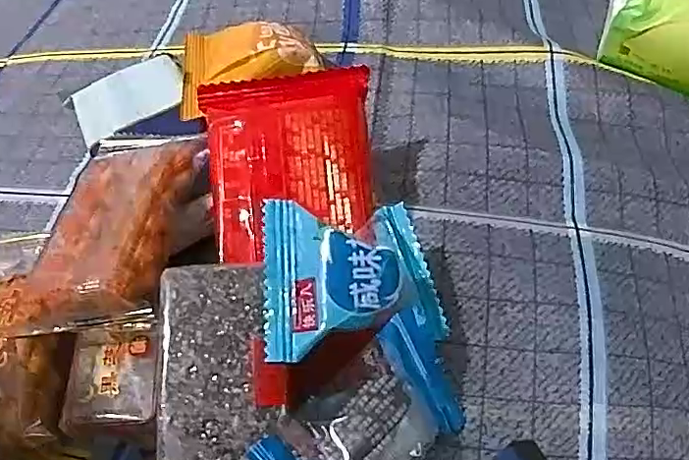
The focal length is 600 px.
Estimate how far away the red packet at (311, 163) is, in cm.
20.0
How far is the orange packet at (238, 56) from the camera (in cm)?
25.8
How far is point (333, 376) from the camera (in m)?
0.160
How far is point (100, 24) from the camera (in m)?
0.330
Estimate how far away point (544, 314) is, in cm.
19.3
